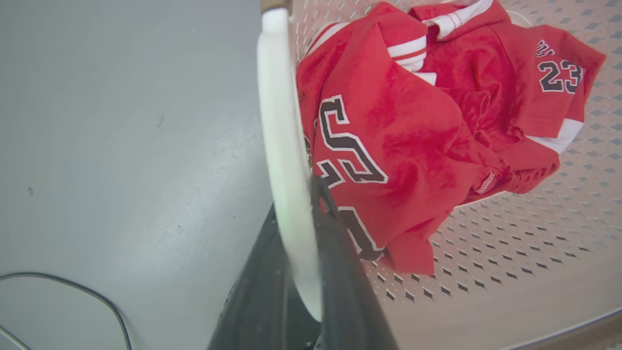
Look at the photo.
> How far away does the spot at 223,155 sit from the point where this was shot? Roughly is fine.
39cm
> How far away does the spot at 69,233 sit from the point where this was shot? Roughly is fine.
39cm
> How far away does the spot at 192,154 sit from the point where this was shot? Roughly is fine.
39cm
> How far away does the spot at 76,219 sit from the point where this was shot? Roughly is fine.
39cm
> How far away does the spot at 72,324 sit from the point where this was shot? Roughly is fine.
35cm
